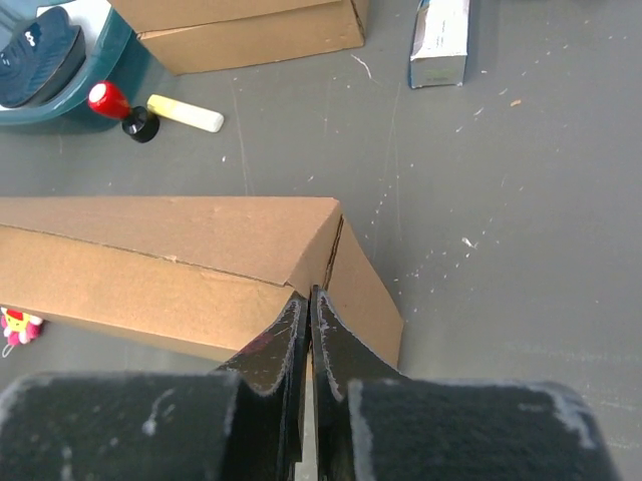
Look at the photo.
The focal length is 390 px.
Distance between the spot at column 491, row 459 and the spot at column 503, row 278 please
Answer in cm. 30.4
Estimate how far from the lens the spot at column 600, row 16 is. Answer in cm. 33.5
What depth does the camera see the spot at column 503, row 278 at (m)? 0.304
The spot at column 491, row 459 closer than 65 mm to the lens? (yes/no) Yes.
